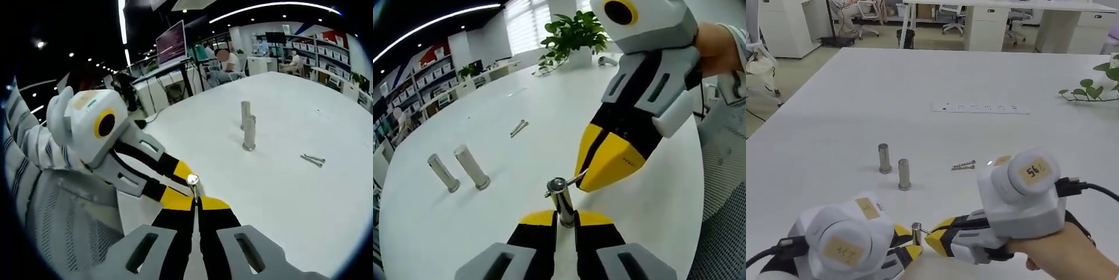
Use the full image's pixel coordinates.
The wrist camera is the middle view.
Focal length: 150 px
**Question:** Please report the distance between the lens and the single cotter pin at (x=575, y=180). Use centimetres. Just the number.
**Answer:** 10.5

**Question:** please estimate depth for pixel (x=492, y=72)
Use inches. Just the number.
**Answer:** 128.3

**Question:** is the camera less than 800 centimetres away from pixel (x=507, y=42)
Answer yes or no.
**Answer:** yes

